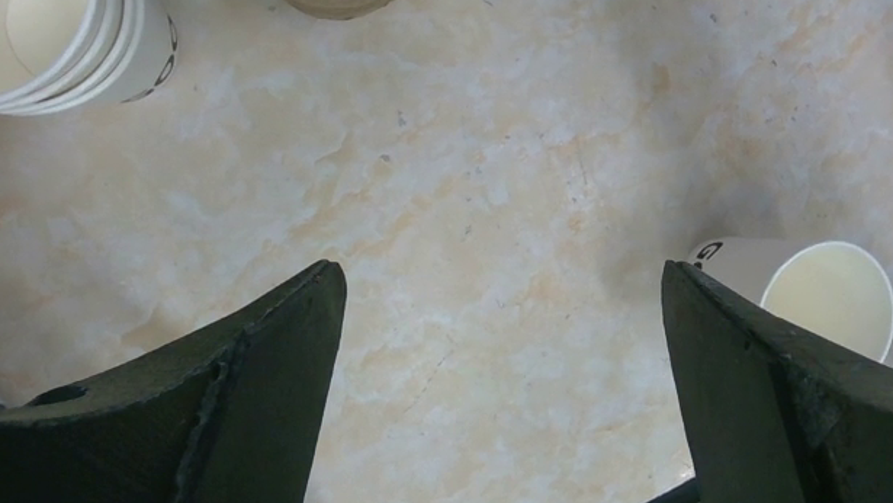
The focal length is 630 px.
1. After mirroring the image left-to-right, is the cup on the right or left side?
left
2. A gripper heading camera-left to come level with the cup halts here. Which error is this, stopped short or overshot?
overshot
